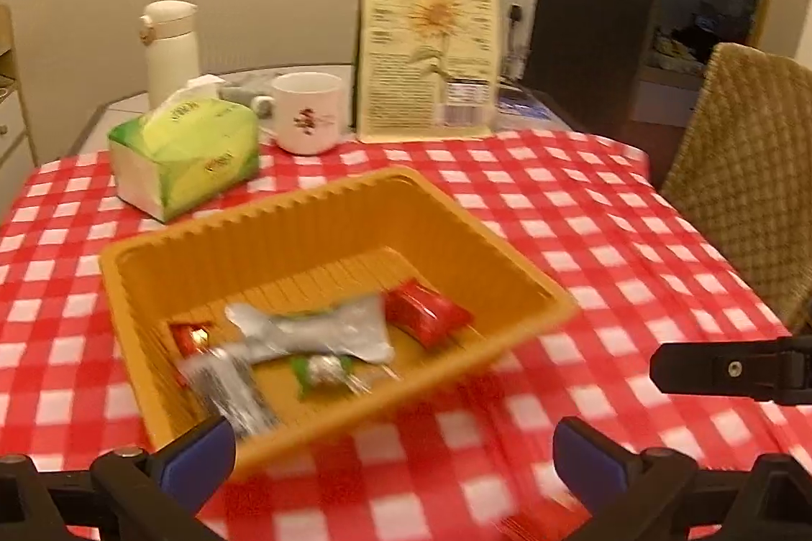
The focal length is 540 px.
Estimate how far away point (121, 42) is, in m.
1.11
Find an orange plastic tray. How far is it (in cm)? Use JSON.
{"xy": [265, 212], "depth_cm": 41.1}
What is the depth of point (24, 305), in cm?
38.9
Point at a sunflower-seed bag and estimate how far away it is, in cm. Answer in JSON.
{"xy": [431, 47], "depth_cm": 64.0}
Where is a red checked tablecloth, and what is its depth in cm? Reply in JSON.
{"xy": [553, 241], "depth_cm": 53.0}
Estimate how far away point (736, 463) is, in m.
0.33
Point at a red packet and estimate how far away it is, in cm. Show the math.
Location: (431, 312)
Opposite edges: (409, 336), (438, 292)
Span in pixels = √((438 - 409)² + (336 - 292)²) = 53 px
Physical span ≈ 3.8 cm
Depth = focal length × physical span / span in pixels = 540 × 3.8 / 53 = 38.7 cm
